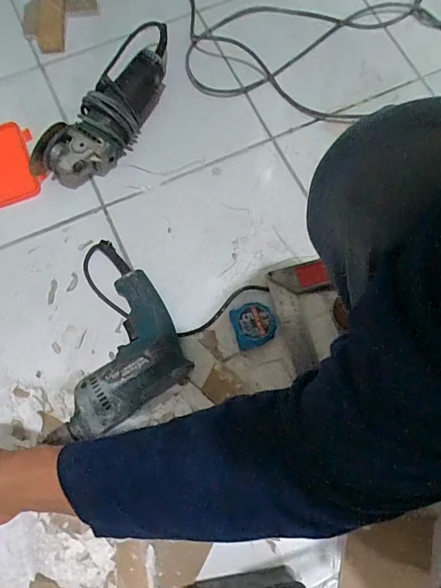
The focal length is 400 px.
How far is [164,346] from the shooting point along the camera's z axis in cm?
52.3

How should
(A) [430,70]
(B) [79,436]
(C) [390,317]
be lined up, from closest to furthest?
(C) [390,317]
(B) [79,436]
(A) [430,70]

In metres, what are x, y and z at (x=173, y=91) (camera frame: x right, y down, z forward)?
(-0.082, -0.355, 0.703)

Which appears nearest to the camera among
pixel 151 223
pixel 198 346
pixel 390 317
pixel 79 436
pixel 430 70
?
pixel 390 317

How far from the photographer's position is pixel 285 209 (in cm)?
64.3

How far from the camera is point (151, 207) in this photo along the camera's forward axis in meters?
0.634

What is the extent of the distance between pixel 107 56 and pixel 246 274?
17.33 inches

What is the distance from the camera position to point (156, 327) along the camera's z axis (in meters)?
0.542

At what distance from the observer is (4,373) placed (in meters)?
0.562

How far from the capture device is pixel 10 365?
56.6cm

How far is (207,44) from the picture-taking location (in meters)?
0.726

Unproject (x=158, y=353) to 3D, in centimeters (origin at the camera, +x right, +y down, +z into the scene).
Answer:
(-7.9, 7.6, 51.3)

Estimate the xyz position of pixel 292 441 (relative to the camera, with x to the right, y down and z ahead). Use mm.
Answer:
(52, 107, 291)

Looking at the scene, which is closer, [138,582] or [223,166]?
[138,582]

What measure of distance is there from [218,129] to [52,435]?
0.560 m

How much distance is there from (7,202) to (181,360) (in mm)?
384

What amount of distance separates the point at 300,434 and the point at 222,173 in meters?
0.466

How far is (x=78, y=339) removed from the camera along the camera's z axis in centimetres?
57.9

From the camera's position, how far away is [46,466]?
31.6cm

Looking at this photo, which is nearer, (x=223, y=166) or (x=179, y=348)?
(x=179, y=348)

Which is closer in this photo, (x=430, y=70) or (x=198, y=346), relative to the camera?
(x=198, y=346)

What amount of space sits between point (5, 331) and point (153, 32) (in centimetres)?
54.5

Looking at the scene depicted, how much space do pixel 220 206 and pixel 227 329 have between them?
0.200 meters
